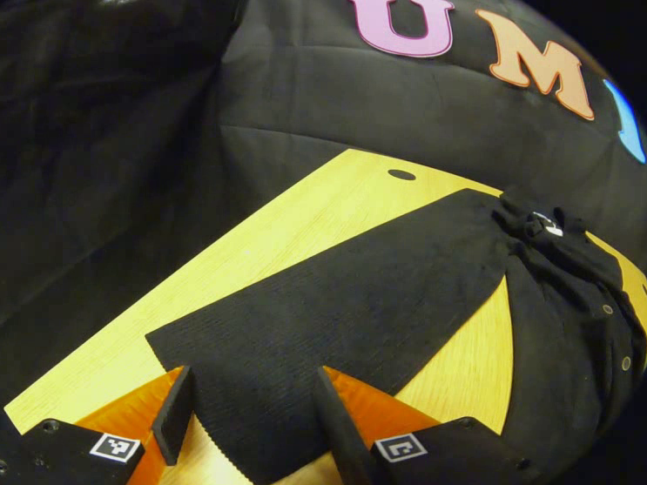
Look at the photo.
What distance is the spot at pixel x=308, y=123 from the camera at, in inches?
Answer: approximately 28 in
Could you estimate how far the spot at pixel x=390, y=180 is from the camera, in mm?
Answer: approximately 450 mm
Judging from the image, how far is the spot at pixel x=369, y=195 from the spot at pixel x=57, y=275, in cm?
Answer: approximately 50 cm
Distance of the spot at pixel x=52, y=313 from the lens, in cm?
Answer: approximately 26 cm
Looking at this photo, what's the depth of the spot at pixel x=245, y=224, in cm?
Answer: approximately 27 cm
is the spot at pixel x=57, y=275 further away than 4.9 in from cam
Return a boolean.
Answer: true
